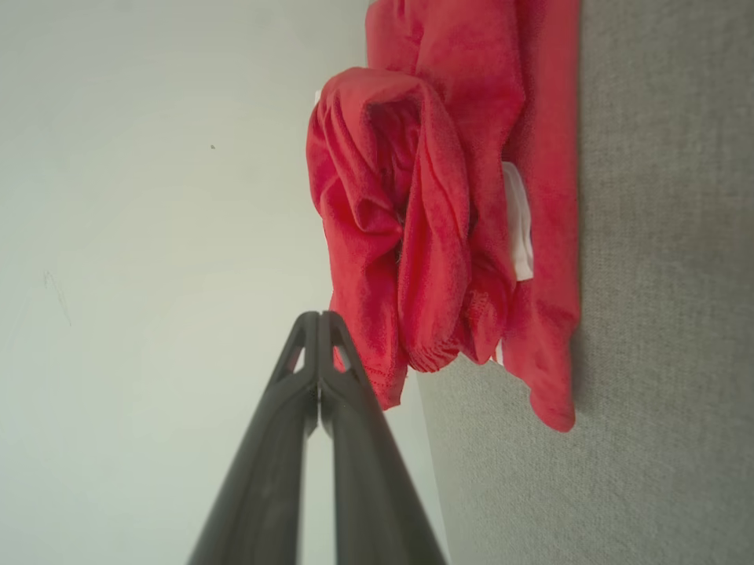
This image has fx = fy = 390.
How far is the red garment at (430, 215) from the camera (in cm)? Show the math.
Actual size ≈ 12.8 cm
Opposite edges: (321, 215), (576, 215)
Size in the image = 576 - 321 = 255 px
Depth = focal length × actual size / size in the image = 390 × 12.8 / 255 = 19.6 cm
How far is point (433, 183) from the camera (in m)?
0.18
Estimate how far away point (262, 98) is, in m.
0.52
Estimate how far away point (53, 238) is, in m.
0.55
